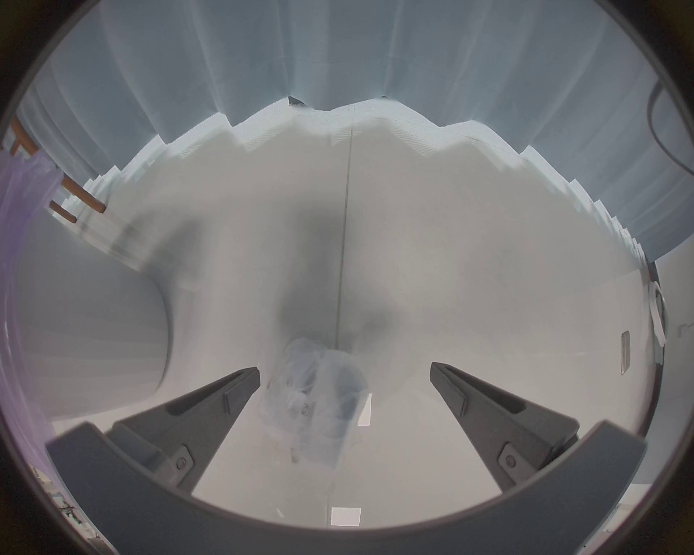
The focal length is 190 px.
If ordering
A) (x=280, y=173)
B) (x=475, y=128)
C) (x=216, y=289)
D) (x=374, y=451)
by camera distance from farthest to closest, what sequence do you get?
(x=475, y=128) → (x=280, y=173) → (x=216, y=289) → (x=374, y=451)

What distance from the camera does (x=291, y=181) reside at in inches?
9.24

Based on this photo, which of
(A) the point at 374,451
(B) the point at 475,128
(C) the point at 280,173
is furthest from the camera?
(B) the point at 475,128

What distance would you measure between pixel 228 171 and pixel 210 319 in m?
0.227

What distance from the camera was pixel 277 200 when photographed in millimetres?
226

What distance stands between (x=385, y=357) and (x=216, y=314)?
189 millimetres

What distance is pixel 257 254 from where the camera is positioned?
0.205 metres

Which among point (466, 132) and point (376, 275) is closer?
point (376, 275)

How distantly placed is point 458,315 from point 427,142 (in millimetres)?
282

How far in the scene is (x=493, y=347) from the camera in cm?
17.2

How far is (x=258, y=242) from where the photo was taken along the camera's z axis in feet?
0.685

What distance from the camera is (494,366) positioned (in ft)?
0.543

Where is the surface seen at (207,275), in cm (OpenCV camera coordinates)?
(-16.9, -0.4, 19.6)

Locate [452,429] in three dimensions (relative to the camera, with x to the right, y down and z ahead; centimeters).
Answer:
(11.4, 16.1, 14.9)

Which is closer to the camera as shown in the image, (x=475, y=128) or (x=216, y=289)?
(x=216, y=289)

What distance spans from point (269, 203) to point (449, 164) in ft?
0.907

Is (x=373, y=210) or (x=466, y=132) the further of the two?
(x=466, y=132)

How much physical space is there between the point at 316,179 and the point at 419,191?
5.57 inches

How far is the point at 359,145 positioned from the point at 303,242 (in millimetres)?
188

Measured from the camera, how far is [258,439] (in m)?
0.146

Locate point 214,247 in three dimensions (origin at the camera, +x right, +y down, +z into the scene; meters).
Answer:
(-0.168, -0.040, 0.207)

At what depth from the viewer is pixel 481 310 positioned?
0.184m

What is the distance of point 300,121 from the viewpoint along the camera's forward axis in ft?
0.914
